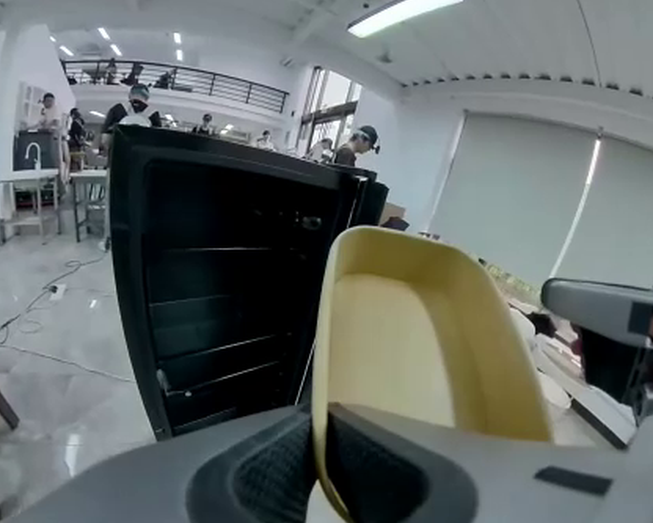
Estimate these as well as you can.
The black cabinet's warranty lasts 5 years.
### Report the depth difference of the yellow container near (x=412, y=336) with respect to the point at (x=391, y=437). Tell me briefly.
About 90 mm further away.

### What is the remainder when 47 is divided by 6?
The remainder is 5, because 6 times 7 is 42.

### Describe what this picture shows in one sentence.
A gripper holds a pale yellow bin by its rim beside an open black cabinet with shelf-like rails, in a bright white room where several people are in the background.

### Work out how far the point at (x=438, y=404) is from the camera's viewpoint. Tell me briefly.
It's 134 mm away.

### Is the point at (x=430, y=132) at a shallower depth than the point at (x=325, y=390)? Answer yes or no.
no

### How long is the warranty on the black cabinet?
5 years

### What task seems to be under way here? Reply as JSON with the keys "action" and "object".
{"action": "holding and moving", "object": "pale yellow bin"}

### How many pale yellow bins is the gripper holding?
Just one

